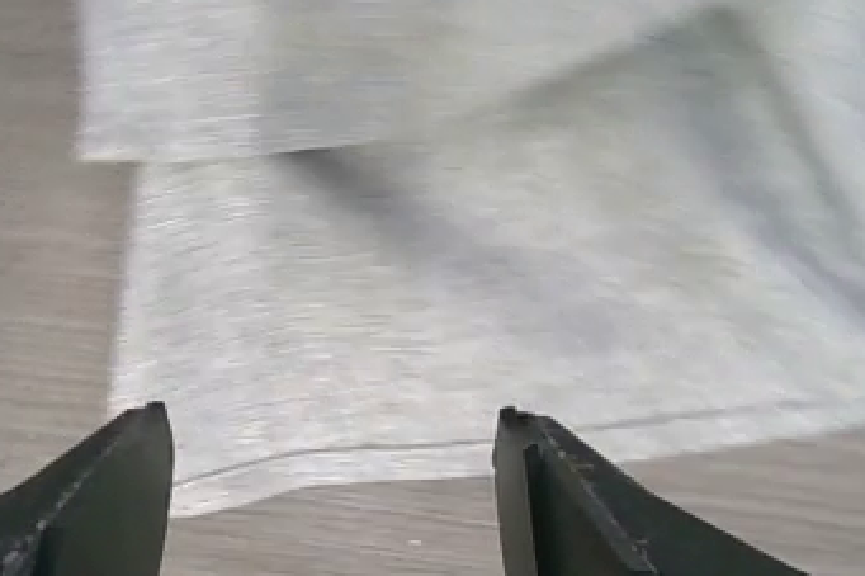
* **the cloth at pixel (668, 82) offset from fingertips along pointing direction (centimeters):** 11.5
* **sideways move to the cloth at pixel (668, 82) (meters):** right: 0.078
